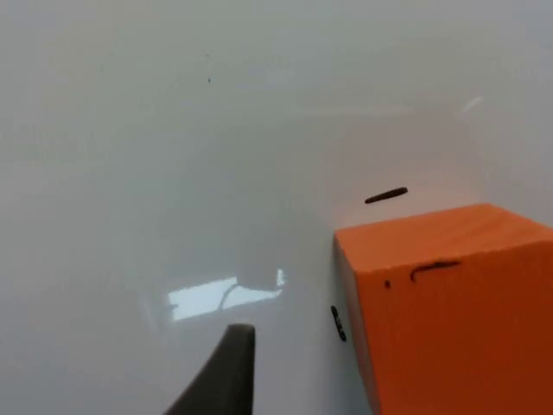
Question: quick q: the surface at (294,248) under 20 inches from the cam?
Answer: Yes.

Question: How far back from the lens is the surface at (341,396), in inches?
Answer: ~7.0 inches.

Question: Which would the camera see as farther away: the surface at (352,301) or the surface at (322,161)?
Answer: The surface at (322,161).

